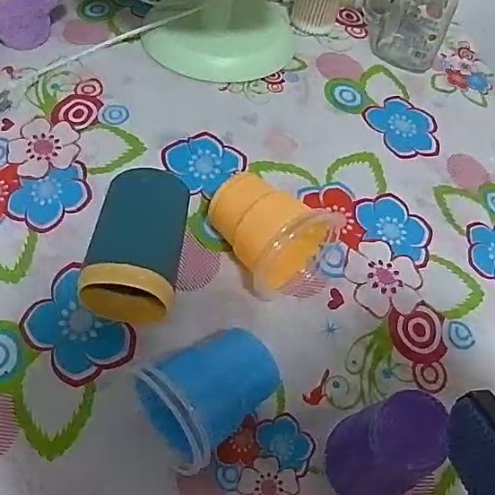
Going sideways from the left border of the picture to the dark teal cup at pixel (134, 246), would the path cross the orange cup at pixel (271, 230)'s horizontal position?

no

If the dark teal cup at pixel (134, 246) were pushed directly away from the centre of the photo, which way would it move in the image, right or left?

left

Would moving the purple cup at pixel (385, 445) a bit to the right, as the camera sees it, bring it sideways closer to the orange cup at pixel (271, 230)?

no

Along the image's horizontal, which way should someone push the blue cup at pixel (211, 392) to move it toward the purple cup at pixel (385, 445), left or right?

right

